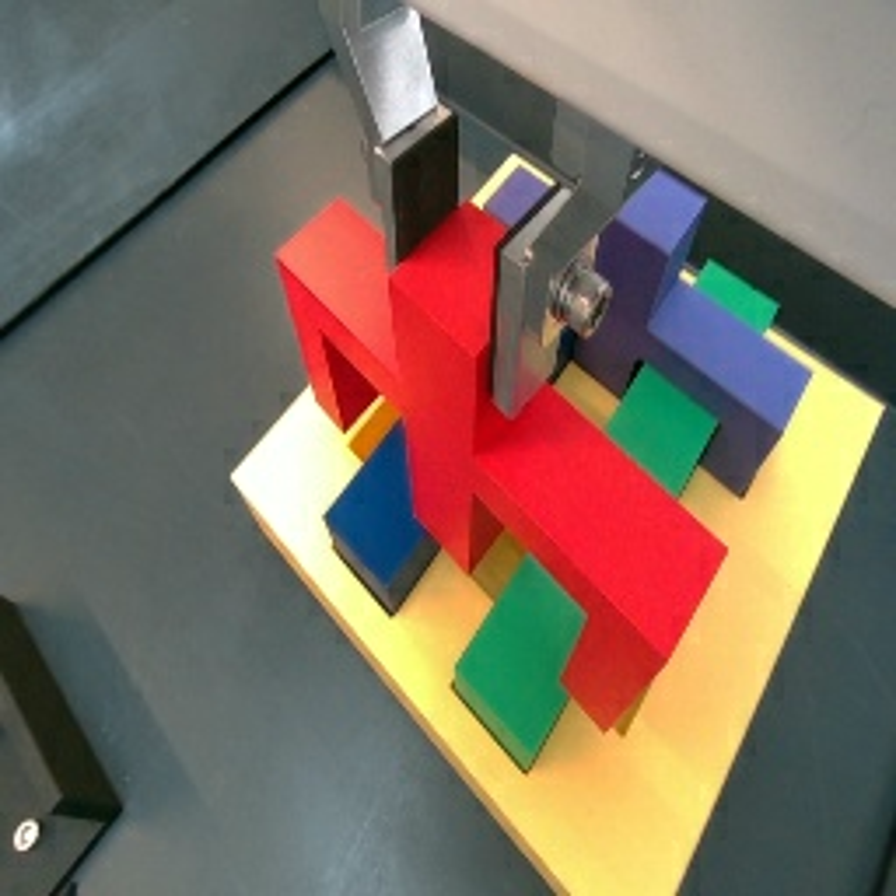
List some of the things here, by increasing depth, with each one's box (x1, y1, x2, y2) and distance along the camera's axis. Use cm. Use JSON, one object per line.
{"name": "green block", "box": [455, 556, 584, 770], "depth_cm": 19.9}
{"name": "yellow wooden board", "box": [234, 354, 882, 896], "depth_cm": 20.5}
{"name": "purple block", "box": [595, 172, 707, 326], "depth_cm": 21.8}
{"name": "blue block", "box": [326, 424, 438, 612], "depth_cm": 22.3}
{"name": "black metal part", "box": [0, 598, 122, 896], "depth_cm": 22.7}
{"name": "blue block", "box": [574, 175, 808, 494], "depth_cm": 23.0}
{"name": "green block", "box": [606, 364, 718, 497], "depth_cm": 23.5}
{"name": "green block", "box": [696, 262, 777, 332], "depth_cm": 26.1}
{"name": "purple block", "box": [483, 168, 550, 228], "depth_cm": 27.8}
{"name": "yellow wooden board", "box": [469, 154, 553, 210], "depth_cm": 33.4}

